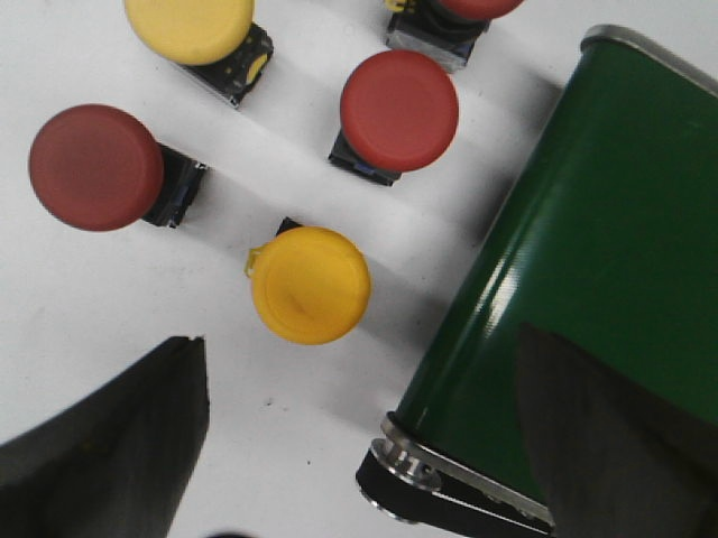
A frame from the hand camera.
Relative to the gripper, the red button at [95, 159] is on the left.
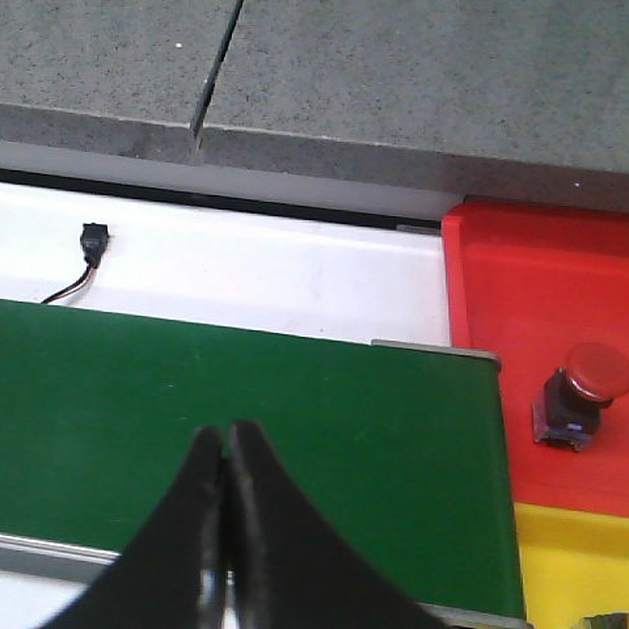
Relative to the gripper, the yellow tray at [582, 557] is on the right.
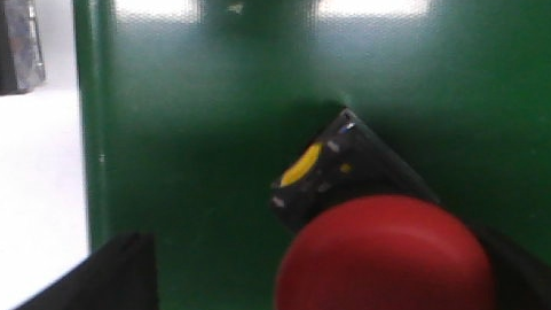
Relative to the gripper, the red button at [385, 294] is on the right.
